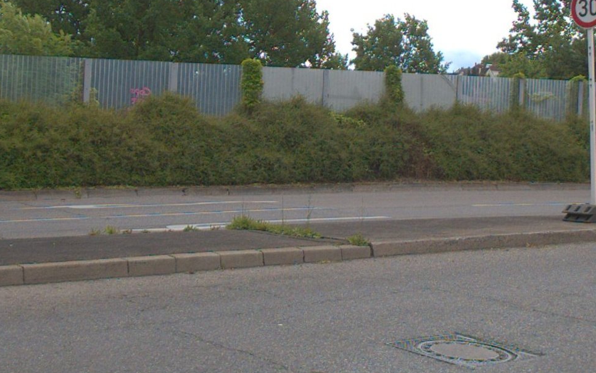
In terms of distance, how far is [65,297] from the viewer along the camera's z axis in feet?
27.2

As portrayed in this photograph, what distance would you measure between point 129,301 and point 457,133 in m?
17.6

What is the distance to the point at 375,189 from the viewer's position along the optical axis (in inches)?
877

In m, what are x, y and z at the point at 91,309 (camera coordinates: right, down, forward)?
(-1.61, 0.91, 7.81)

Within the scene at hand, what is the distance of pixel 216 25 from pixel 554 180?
20.1m

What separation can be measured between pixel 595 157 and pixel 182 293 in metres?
19.6

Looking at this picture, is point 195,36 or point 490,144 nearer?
point 490,144

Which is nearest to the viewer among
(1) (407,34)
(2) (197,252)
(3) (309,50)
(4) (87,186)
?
(2) (197,252)

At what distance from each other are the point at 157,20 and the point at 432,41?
36.2 m

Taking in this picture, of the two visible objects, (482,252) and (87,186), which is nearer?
(482,252)

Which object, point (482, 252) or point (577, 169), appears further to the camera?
point (577, 169)

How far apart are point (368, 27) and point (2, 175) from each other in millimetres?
53983

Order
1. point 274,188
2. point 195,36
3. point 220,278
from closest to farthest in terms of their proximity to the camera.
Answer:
point 220,278 → point 274,188 → point 195,36

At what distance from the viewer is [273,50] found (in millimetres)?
51748

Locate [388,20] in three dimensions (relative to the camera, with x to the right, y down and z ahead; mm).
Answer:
(6530, -11365, 71359)

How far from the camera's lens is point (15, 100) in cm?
2171

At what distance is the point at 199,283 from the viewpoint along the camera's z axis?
9.17 m

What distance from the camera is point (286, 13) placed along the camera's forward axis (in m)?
44.0

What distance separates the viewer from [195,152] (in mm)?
20772

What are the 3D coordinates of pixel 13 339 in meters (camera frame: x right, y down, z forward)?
(-1.91, 0.97, 6.75)

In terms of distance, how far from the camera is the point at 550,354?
6882 millimetres

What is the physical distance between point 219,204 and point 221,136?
354cm

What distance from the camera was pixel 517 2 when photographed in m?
60.0
